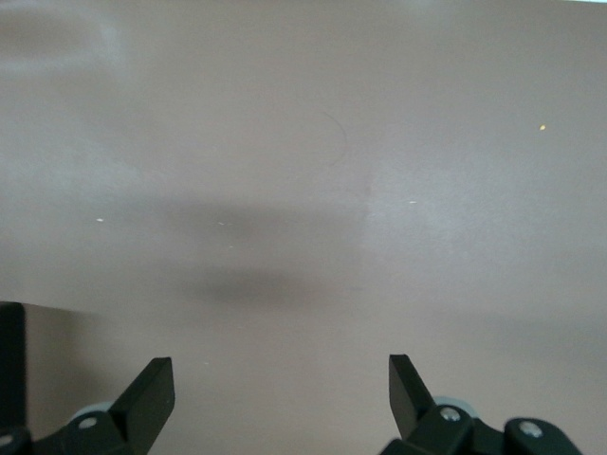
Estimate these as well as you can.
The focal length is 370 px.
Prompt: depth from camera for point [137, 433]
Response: 11.7 cm

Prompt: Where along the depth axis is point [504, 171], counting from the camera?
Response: 36.9 cm

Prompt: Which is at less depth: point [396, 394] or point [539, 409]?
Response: Point [396, 394]

